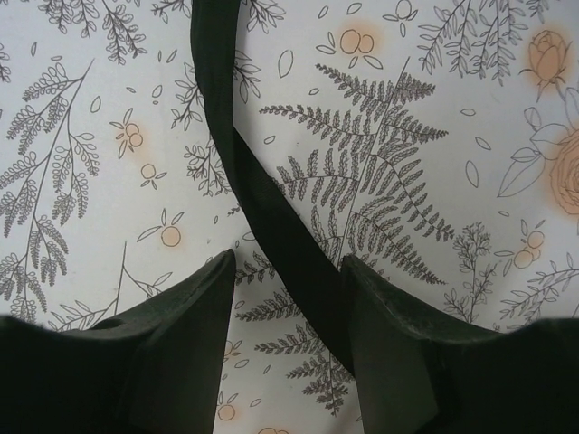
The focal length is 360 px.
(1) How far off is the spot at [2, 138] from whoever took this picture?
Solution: roughly 0.134m
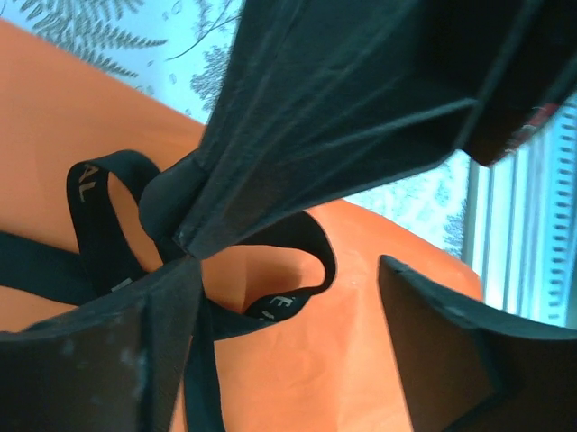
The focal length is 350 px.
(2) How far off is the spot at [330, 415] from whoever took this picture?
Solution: roughly 0.190m
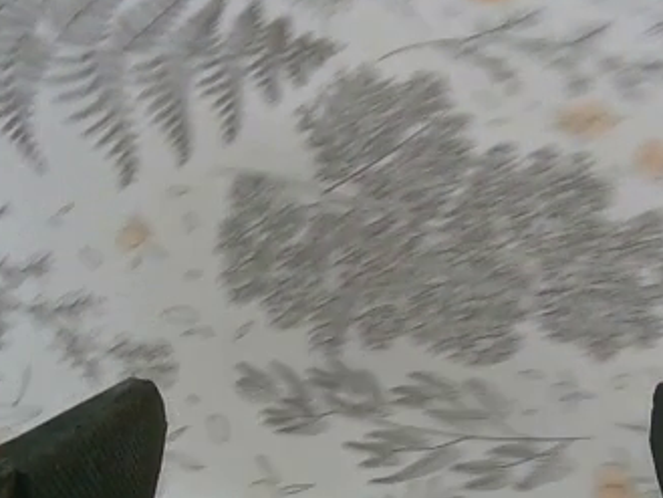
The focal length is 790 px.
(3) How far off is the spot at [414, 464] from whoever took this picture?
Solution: roughly 0.238m
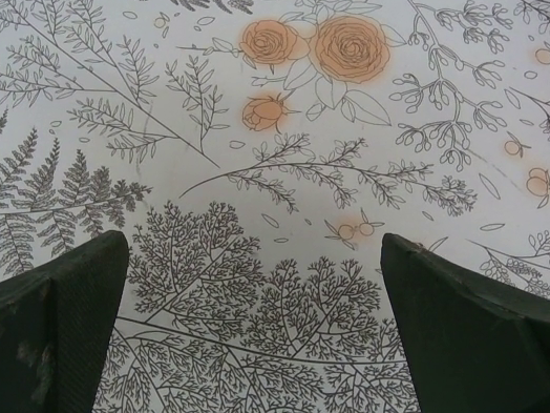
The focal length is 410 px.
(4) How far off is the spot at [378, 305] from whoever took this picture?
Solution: roughly 0.176m
